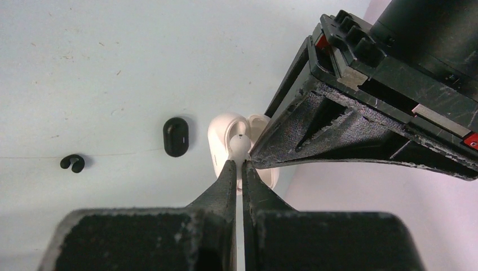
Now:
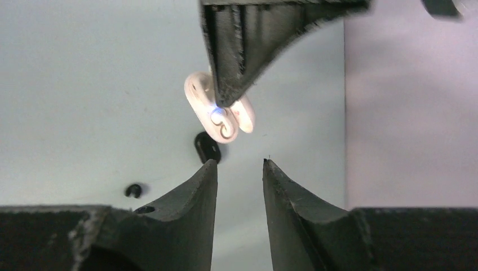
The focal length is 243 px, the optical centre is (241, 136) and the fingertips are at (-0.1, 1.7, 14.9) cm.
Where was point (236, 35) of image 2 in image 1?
[315, 116]
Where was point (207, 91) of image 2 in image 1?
[240, 138]
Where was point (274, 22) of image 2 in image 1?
[363, 130]
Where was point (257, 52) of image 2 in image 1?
[326, 142]
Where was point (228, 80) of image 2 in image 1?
[275, 149]
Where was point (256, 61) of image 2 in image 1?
[319, 149]
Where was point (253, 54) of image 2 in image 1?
[322, 142]
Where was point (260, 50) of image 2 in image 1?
[330, 142]
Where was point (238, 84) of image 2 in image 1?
[284, 158]
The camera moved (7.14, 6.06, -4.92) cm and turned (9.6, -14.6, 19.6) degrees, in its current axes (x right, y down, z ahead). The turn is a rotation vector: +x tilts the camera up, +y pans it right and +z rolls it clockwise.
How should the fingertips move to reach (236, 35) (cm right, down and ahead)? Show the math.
Match in image 1: (315, 116)
Lens distortion: small
With the camera's turn undone = (315, 116) rotated by (-9.6, 14.6, -19.6) degrees = (382, 119)
Shift in x = 382 - 236 = 146 px
Pixels from centre = 382 - 241 = 141 px
Depth = (focal length * move right - pixels from centre * move ahead) / shift = (243 * 7.14 - 141 * (-4.92)) / 146 = (1735.02 - (-693.72)) / 146 = 2428.74 / 146 = 16.6 cm
Right of the camera = (x - centre x) * depth / focal length = (236 - 241) * 16.6 / 243 = -0.3 cm
Down from the camera = (y - centre y) * depth / focal length = (35 - 136) * 16.6 / 243 = -6.9 cm
Offset = (right, down, depth) - fingertips = (-0.3, -6.9, 16.6) - (-0.1, 1.7, 14.9) = (-0.2, -8.6, 1.7) cm
Between the fingers? no
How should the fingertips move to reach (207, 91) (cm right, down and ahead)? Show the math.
Match in image 1: (240, 138)
Lens distortion: small
With the camera's turn undone = (240, 138) rotated by (-9.6, 14.6, -19.6) degrees = (311, 169)
Shift in x = 311 - 207 = 104 px
Pixels from centre = 311 - 241 = 70 px
Depth = (focal length * move right - pixels from centre * move ahead) / shift = (243 * 7.14 - 70 * (-4.92)) / 104 = (1735.02 - (-344.4)) / 104 = 2079.42 / 104 = 20.0 cm
Right of the camera = (x - centre x) * depth / focal length = (207 - 241) * 20.0 / 243 = -2.8 cm
Down from the camera = (y - centre y) * depth / focal length = (91 - 136) * 20.0 / 243 = -3.7 cm
Offset = (right, down, depth) - fingertips = (-2.8, -3.7, 20.0) - (-0.1, 1.7, 14.9) = (-2.7, -5.4, 5.1) cm
Between the fingers? no
